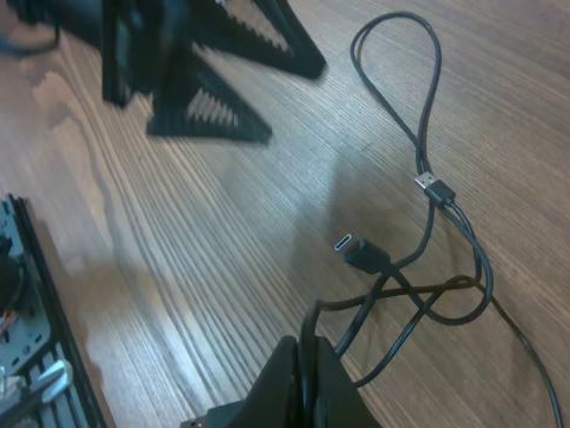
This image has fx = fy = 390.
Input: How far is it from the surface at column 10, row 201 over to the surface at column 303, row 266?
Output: 16.8 inches or so.
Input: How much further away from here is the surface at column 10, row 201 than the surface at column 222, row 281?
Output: Roughly 6.2 inches.
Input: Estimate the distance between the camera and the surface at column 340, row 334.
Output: Estimated at 12.0 inches.
